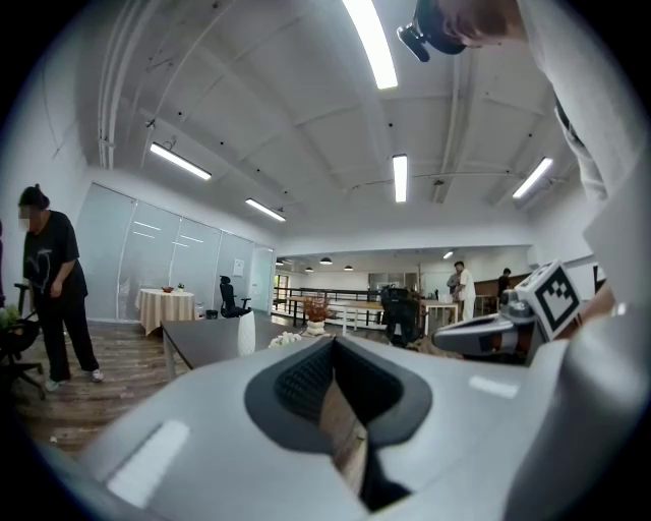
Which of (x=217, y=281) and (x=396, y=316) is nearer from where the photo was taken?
(x=396, y=316)

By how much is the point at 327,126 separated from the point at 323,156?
2.323 feet

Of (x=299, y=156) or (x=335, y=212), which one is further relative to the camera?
(x=335, y=212)

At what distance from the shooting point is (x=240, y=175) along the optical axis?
3.176 m

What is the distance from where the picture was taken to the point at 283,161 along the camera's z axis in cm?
296.1

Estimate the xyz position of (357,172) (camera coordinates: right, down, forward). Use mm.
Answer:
(676, -2068, 3286)

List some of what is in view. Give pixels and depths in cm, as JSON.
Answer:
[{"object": "vase", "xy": [247, 332], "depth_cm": 53.4}]

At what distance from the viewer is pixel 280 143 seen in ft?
8.200

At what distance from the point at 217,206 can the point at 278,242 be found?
246.2 cm

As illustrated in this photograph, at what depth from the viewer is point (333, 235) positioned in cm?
458.4

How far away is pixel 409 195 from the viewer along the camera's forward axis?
11.912 ft

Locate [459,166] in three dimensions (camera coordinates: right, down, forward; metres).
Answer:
(2.596, -1.872, 2.208)

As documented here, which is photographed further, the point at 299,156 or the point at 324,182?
the point at 324,182

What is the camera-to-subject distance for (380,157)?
8.519 ft

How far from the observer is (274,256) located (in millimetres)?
5281

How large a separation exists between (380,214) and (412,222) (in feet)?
2.912

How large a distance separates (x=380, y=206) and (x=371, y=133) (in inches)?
88.01

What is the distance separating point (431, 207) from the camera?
348.9 cm
